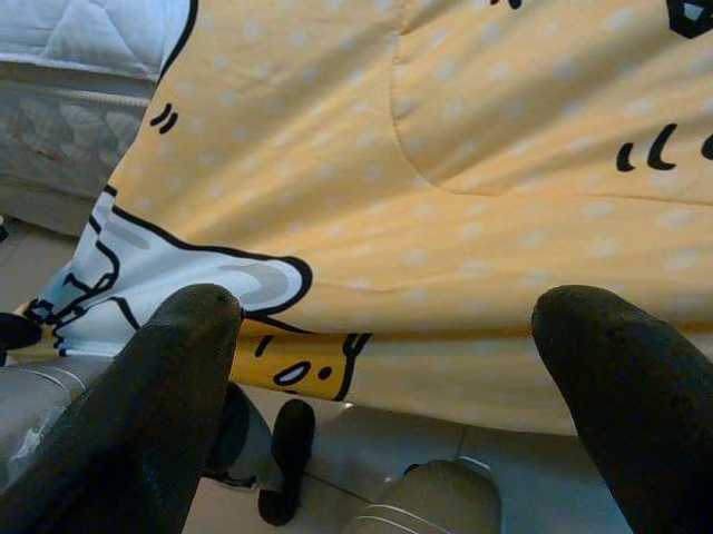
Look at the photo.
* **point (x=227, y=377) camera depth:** 9.4 centimetres
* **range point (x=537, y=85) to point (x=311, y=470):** 65.5 centimetres
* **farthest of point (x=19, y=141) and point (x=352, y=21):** point (x=19, y=141)
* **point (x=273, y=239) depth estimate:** 27.2 centimetres
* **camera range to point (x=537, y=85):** 22.6 centimetres
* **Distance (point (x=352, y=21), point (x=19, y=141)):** 59.7 centimetres
